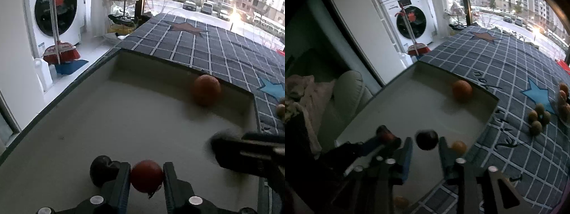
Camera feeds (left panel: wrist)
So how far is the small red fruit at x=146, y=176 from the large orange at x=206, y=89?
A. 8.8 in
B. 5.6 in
B
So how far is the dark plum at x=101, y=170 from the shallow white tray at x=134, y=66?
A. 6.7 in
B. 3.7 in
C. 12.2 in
A
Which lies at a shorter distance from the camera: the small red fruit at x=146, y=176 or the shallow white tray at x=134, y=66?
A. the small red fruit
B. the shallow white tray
A
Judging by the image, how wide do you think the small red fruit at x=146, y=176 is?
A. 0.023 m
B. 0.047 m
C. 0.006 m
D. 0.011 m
A
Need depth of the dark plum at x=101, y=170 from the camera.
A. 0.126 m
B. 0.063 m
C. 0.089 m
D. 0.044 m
A
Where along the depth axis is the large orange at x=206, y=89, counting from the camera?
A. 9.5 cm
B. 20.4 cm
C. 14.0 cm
B
